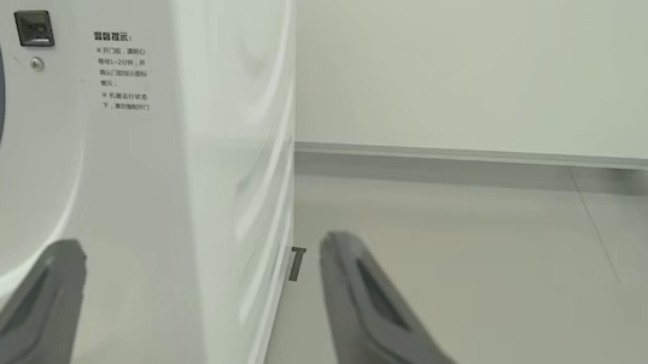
Seen from the camera, pixel [358, 164] lies at a depth of 46 inches.
Seen from the camera, of pixel [11, 200] and pixel [100, 138] the further one is pixel [11, 200].
The camera sees pixel [590, 98] at a depth of 40 inches.
Looking at pixel [257, 158] and pixel [414, 234], what sits nearer the lens is pixel [257, 158].
Pixel [463, 87] appears at a camera distance of 40 inches.
